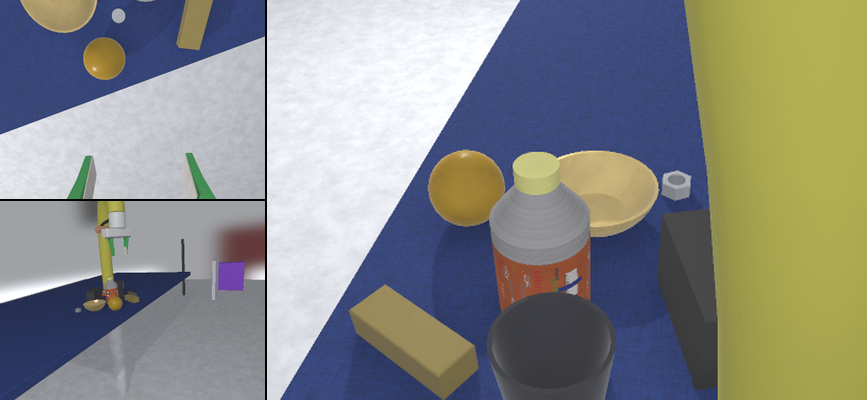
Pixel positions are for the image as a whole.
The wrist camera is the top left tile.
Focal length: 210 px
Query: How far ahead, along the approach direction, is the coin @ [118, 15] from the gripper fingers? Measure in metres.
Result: 0.251 metres.
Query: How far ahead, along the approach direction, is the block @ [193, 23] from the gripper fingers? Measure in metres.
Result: 0.225 metres.
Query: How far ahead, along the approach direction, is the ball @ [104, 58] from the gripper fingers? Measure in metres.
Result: 0.186 metres.
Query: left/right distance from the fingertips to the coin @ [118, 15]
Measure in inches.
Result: Left by 1.1 inches.
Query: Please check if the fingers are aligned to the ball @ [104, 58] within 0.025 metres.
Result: No.
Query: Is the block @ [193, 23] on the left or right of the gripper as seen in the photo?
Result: Right.
